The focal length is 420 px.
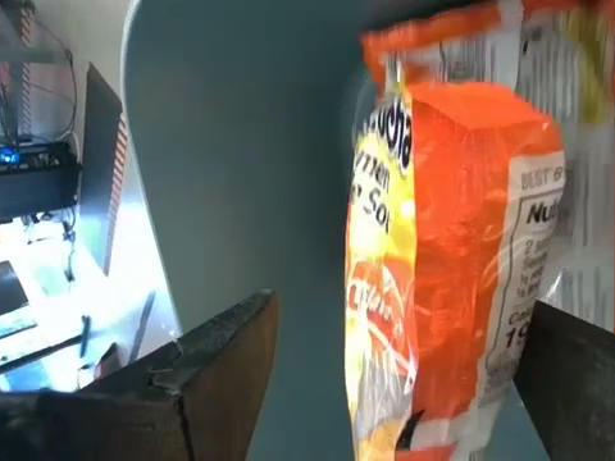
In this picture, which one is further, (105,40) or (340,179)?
(105,40)

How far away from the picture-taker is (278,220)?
213 millimetres

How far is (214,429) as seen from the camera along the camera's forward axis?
0.070 meters

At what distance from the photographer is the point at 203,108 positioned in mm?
178

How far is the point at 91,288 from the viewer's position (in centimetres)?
343.1

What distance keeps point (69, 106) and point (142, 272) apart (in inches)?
46.72

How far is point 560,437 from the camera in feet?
0.244

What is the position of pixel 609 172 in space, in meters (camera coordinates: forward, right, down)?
(0.114, 0.089, -0.017)

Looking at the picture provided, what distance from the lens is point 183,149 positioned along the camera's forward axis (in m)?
0.180

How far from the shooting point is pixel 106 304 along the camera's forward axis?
326.9 cm

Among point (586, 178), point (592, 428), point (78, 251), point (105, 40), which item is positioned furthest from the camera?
point (78, 251)

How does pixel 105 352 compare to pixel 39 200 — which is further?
pixel 105 352

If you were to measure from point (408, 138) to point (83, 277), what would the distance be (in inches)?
152.84

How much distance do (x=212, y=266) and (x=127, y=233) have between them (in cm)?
273.0

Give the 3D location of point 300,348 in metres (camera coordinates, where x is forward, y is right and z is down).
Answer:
(0.223, -0.003, 0.063)

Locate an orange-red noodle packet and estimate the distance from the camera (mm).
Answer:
(463, 256), 68 mm

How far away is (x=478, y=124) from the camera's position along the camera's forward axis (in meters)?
0.065

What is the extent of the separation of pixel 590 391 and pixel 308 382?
177 mm
